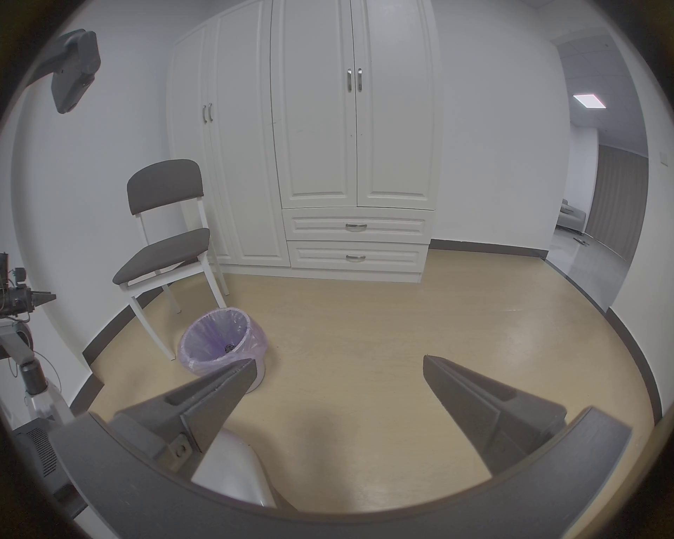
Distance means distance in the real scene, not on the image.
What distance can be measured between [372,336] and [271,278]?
76.3cm

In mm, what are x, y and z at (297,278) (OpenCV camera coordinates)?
(-252, 55, 1152)

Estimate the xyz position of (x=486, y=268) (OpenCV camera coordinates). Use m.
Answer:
(1.160, -0.012, 1.171)

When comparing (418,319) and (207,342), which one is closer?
(207,342)

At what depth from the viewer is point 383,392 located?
20.72 inches

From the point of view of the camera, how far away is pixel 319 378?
58.5cm

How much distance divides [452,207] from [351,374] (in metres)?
1.408

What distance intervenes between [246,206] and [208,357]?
0.797 meters

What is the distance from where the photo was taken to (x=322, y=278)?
3.741ft

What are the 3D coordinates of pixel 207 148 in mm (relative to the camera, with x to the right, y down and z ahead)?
(-736, -690, 779)

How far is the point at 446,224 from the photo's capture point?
1.345 m

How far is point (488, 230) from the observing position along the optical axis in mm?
1282

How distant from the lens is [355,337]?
0.742 m

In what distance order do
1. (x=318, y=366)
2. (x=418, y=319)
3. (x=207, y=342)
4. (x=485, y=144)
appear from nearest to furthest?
1. (x=207, y=342)
2. (x=318, y=366)
3. (x=418, y=319)
4. (x=485, y=144)

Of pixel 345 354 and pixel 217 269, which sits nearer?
pixel 345 354

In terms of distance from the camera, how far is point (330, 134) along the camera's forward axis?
0.711m

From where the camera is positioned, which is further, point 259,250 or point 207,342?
point 259,250

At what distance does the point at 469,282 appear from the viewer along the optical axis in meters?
1.032

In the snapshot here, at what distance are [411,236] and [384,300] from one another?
36.4 centimetres

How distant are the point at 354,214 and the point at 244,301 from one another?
76.5 centimetres

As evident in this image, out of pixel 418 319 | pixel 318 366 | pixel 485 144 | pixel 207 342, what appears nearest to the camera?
pixel 207 342

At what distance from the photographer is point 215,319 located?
0.538m

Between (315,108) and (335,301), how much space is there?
0.945m
